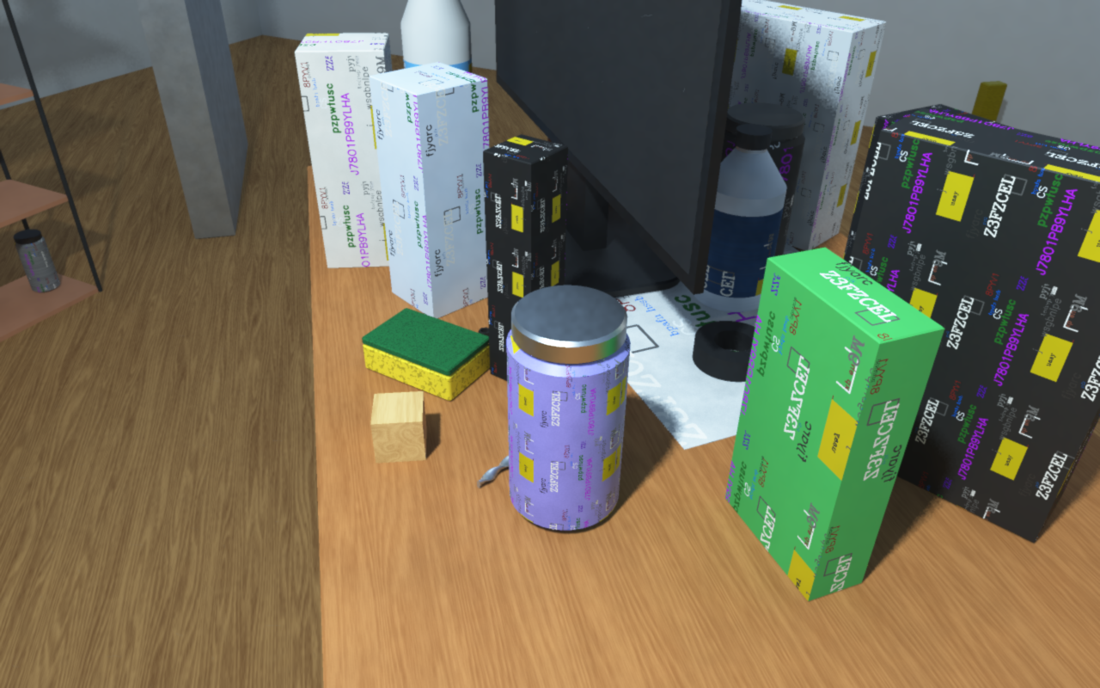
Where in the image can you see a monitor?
(627, 127)

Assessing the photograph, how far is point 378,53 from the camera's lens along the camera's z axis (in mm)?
706

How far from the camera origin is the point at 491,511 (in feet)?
1.760

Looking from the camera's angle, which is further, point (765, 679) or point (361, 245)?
point (361, 245)

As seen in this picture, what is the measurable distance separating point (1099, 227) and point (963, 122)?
0.350ft

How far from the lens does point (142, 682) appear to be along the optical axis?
116.6 centimetres

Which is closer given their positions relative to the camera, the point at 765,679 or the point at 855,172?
the point at 765,679

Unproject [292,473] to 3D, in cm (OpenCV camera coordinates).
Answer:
(-48.2, 24.2, 153.4)

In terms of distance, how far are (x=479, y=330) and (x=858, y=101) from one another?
435mm

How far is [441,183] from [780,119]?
0.320 m

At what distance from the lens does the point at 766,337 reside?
46.6 cm

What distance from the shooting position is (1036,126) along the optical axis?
3.011m

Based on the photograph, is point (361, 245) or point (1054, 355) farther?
point (361, 245)

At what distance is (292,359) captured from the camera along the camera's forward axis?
72.71 inches

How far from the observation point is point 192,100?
84.46 inches

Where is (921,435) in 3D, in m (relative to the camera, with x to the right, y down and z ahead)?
(0.246, 0.061, 0.542)

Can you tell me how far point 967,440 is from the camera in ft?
1.709

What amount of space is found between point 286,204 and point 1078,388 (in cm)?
242.6
